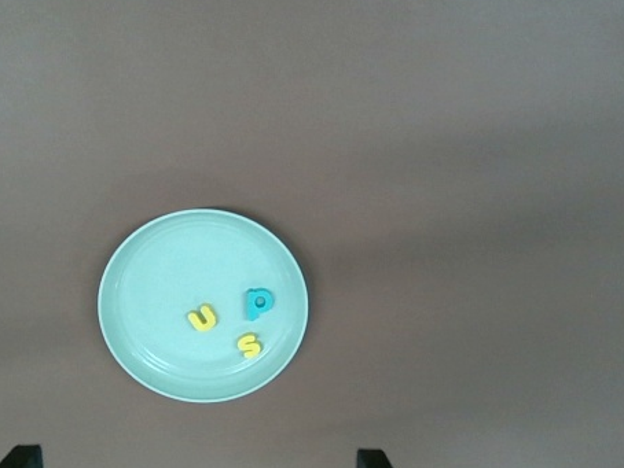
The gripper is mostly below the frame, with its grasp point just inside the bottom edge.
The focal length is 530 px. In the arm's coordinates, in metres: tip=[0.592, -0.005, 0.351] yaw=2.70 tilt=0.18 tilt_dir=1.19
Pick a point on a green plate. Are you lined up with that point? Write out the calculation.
Green plate: at (151, 290)
Where the gripper would land: (219, 224)
Gap right in the image ≈ -0.067 m
Gap up in the image ≈ -0.066 m
Image right, in the arm's axes = (cos(yaw), sin(yaw)) = (cos(2.70), sin(2.70)) = (-0.904, 0.427)
Image up, in the arm's axes = (-sin(yaw), cos(yaw)) = (-0.427, -0.904)
Move = gap right · image right + gap up · image up = -0.067 · (-0.904, 0.427) + (-0.066) · (-0.427, -0.904) = (0.089, 0.031) m
New position = tip + move = (0.592, -0.005) + (0.089, 0.031) = (0.681, 0.026) m
Length of the move = √(0.089² + 0.031²) = 0.094 m
Lined up (within 0.02 m)? 0.094 ≥ 0.02, so no
